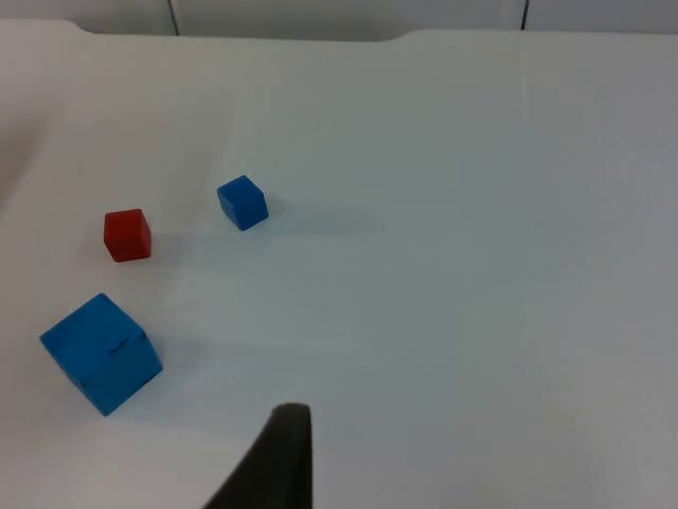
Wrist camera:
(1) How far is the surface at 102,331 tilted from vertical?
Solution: 90°
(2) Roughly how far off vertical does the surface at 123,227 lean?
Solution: 85°
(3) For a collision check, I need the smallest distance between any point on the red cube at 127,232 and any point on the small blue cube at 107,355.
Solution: 77 millimetres
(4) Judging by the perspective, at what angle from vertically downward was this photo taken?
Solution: 42°
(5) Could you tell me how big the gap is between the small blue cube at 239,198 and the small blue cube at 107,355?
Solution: 127 millimetres
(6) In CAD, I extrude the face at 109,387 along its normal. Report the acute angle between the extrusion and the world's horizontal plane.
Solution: 0°
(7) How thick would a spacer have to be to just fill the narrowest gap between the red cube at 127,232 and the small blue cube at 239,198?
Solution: 60 millimetres
